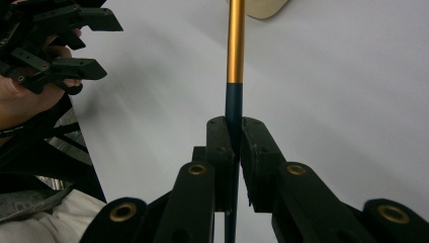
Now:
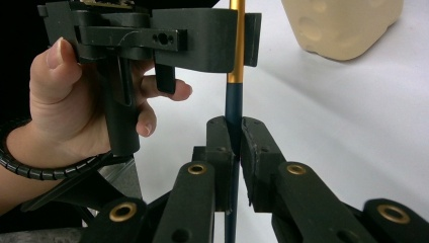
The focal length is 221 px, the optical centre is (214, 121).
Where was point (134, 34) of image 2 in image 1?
moved
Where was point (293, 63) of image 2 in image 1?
[223, 20]
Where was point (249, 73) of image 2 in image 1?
[184, 31]
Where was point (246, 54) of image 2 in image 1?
moved
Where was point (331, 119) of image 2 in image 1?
[249, 73]
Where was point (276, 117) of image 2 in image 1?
[206, 73]
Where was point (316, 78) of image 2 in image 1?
hidden
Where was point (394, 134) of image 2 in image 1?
[292, 82]
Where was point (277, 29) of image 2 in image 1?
out of view
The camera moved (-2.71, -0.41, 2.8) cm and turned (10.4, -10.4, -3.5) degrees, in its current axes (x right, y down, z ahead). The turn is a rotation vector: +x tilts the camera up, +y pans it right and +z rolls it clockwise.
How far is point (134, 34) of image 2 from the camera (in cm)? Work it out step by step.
Same point in image 1: it moved, so can't triangulate
Depth ≈ 10.4 cm
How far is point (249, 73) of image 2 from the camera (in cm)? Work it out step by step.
Same point in image 1: (184, 31)
Lens distortion: small
Without the rotation = (184, 31) rotated by (-10.4, 10.4, 3.5) degrees = (229, 75)
Parallax in x = 229 − 249 = -20 px
Pixels from centre = 229 − 214 = 15 px
Depth = (focal length × move right − pixels from centre × move ahead) / parallax = (221 × (-2.71) − 15 × 2.8) / (-20) = (-598.91 − 42) / (-20) = -640.91 / (-20) = 32.0 cm
